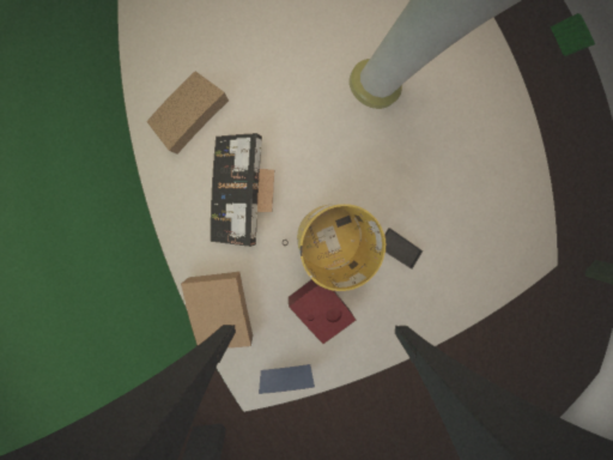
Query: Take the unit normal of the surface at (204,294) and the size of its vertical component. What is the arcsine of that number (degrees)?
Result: 90°
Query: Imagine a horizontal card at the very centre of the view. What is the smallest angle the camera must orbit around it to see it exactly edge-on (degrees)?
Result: 82°
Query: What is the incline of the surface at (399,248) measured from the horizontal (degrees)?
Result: 1°
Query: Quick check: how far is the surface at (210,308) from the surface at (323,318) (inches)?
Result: 6.8 in
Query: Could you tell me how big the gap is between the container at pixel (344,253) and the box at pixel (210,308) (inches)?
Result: 3.9 in
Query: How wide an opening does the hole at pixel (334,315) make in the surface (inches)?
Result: 1.0 in
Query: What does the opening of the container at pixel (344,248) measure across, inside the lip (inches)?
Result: 4.1 in
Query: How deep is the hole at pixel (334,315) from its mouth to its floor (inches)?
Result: 0.3 in
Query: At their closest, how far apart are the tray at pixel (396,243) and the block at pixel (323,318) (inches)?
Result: 3.9 in
